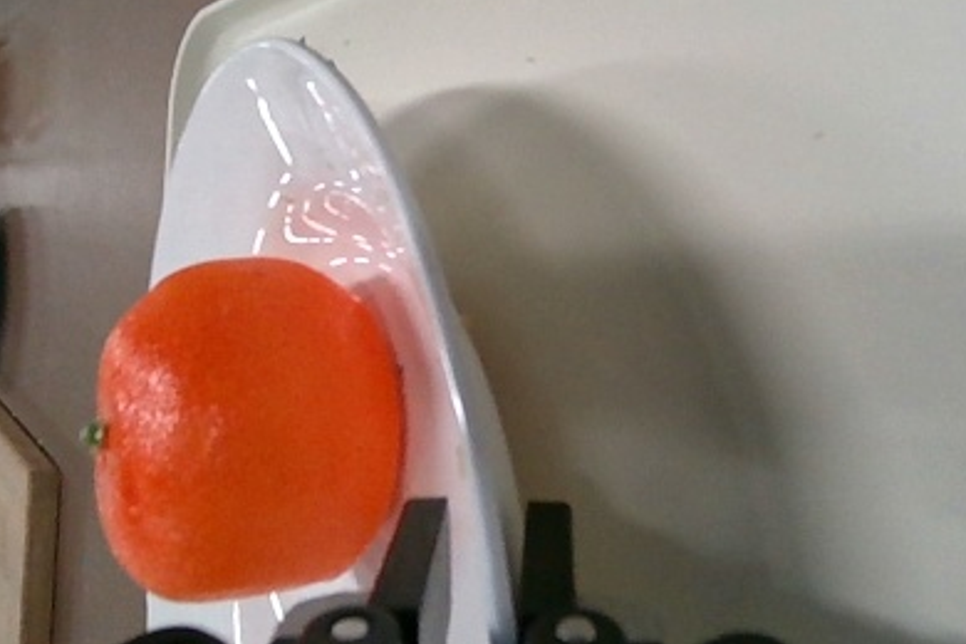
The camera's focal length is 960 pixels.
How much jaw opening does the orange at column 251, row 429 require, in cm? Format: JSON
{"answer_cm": 5.9}

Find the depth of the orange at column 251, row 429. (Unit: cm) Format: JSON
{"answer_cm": 17.5}

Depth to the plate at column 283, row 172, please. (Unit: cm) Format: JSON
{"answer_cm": 23.4}

